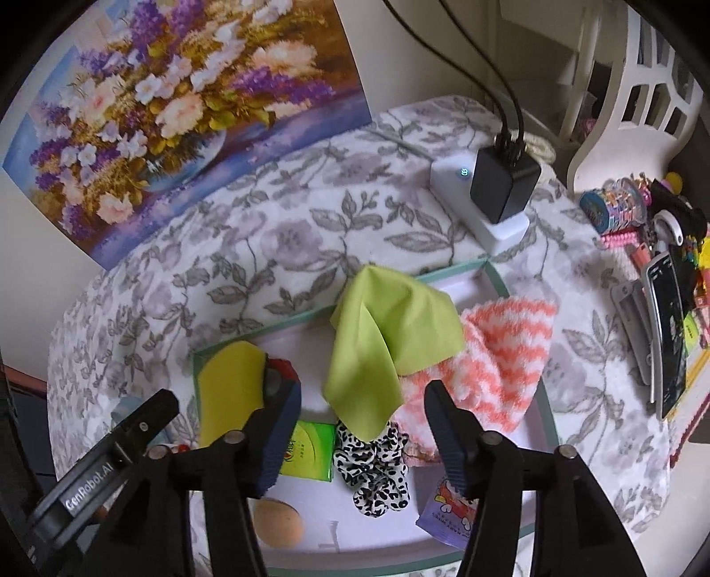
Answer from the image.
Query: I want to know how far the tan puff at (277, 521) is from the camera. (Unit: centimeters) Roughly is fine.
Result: 18 centimeters
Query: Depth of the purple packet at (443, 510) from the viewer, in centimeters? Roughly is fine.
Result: 16 centimeters
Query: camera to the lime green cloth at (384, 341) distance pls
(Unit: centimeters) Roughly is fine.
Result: 18 centimeters
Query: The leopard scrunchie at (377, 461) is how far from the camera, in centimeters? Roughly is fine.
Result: 19 centimeters
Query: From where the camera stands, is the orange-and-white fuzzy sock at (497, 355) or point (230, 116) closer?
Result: the orange-and-white fuzzy sock at (497, 355)
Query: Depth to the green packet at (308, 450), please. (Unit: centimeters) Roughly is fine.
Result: 19 centimeters
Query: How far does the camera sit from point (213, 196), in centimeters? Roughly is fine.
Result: 36 centimeters
